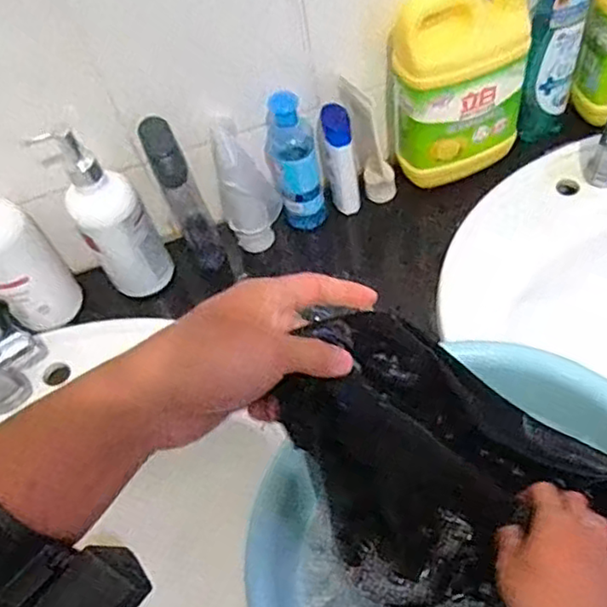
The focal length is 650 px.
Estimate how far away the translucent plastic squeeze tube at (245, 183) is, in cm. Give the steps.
Endpoints: (209, 123), (274, 242)
True span ~ 14.8 cm
Span in the image = sqrt((274 - 209)**2 + (242 - 123)**2) = 136 px
Depth = focal length * true span / span in the image = 650 * 14.8 / 136 = 70.7 cm
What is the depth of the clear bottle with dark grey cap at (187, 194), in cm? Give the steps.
Endpoints: (147, 116), (218, 272)
True span ~ 18.2 cm
Span in the image = sqrt((218 - 147)**2 + (272 - 116)**2) = 171 px
Depth = focal length * true span / span in the image = 650 * 18.2 / 171 = 69.2 cm
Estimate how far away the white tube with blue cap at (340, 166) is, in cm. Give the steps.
Endpoints: (331, 103), (348, 216)
True span ~ 12.9 cm
Span in the image = sqrt((348 - 331)**2 + (216 - 103)**2) = 114 px
Depth = focal length * true span / span in the image = 650 * 12.9 / 114 = 73.6 cm
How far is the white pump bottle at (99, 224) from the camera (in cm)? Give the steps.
Endpoints: (59, 132), (157, 294)
True span ~ 19.4 cm
Span in the image = sqrt((157 - 59)**2 + (294 - 132)**2) = 189 px
Depth = focal length * true span / span in the image = 650 * 19.4 / 189 = 66.7 cm
